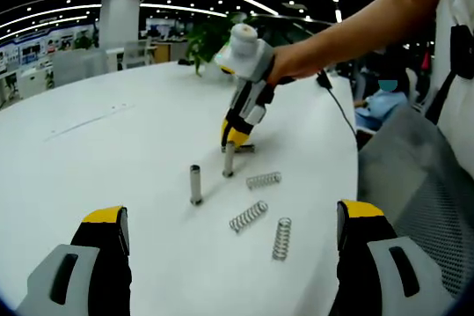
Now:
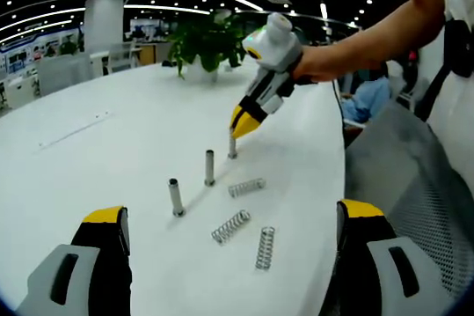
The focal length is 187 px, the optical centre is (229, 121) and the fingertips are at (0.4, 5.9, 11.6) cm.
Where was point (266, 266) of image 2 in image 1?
[282, 256]
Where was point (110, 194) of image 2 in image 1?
[119, 188]
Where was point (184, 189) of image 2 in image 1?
[203, 177]
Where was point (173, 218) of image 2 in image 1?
[190, 207]
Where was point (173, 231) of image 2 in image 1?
[189, 221]
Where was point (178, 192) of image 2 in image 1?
[199, 179]
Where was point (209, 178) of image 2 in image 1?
[228, 169]
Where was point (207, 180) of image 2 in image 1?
[225, 171]
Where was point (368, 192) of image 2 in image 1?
[380, 193]
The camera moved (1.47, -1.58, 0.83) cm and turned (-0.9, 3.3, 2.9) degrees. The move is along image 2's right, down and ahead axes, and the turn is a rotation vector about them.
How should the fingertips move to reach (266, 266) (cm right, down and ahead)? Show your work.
Match in image 1: (282, 256)
Lens distortion: too large to triangulate
Estimated depth ≈ 15.6 cm
Right of the camera ≈ 4.0 cm
Down from the camera ≈ 15.8 cm
Offset = (right, down, depth) − fingertips = (4.0, 15.8, 15.6) − (0.4, 5.9, 11.6) = (3.6, 9.9, 4.0) cm
Would the fingertips close on that exact spot? no
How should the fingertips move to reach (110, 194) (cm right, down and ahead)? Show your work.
Match in image 1: (119, 188)
Lens distortion: too large to triangulate
Estimated depth ≈ 22.5 cm
Right of the camera ≈ -18.0 cm
Down from the camera ≈ 10.9 cm
Offset = (right, down, depth) − fingertips = (-18.0, 10.9, 22.5) − (0.4, 5.9, 11.6) = (-18.4, 5.0, 10.9) cm
Would the fingertips close on that exact spot? no
